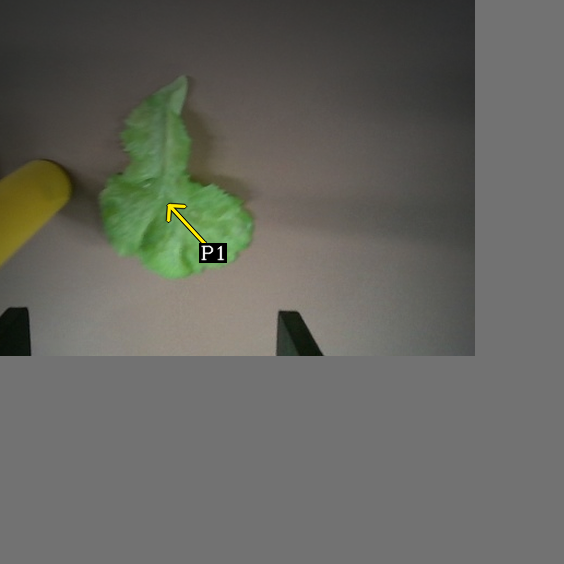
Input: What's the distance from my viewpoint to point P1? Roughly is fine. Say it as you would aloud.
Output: three hundred thirty-five millimetres
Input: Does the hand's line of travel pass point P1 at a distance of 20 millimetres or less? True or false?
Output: true
